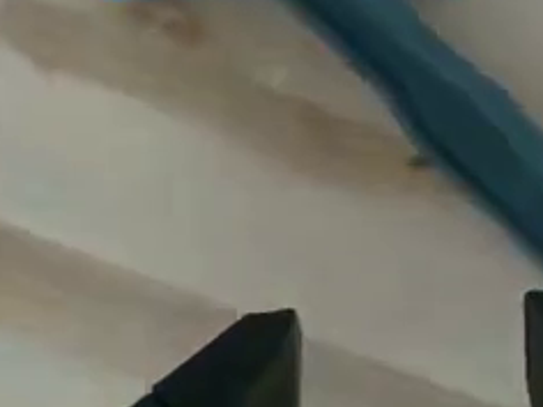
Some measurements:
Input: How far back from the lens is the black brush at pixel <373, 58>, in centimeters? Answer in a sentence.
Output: It's roughly 12.2 cm from the lens.
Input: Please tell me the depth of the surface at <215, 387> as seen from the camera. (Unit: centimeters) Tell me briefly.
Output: Somewhere near 7.7 cm.
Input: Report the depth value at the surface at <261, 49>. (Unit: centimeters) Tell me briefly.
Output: About 14.0 cm.
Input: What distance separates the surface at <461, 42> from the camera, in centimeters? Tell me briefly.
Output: Depth: 13.3 cm.
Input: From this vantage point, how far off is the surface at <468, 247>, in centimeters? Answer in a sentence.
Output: The depth is 14.5 cm.
